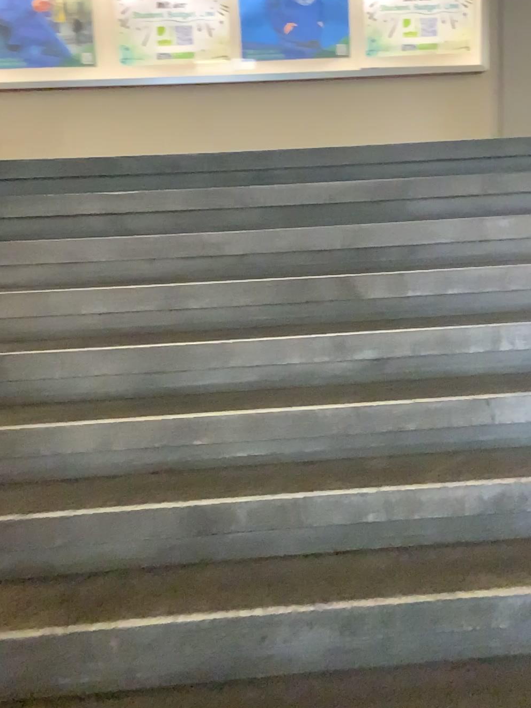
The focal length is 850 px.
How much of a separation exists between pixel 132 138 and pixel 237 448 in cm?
198

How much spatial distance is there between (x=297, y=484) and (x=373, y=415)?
0.37 metres

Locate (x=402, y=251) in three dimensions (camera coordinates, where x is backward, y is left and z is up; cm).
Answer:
(-305, -49, 37)

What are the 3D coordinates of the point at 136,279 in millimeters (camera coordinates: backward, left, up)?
(-3048, 459, 265)

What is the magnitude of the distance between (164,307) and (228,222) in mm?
618

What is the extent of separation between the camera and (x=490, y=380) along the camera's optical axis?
2631 millimetres

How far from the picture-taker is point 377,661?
1.91m

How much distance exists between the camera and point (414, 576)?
1.99 metres

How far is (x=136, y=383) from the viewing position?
8.34 feet

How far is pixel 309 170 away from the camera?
3567 mm

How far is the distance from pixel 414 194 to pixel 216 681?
2.14m

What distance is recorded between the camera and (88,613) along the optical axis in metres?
1.89

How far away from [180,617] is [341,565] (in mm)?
423

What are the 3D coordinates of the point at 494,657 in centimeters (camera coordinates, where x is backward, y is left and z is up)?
(-192, -52, -69)

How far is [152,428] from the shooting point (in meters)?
2.39

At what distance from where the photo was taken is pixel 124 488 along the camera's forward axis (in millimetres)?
2235

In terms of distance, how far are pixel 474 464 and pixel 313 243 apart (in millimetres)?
1153

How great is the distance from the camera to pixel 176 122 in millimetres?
3893
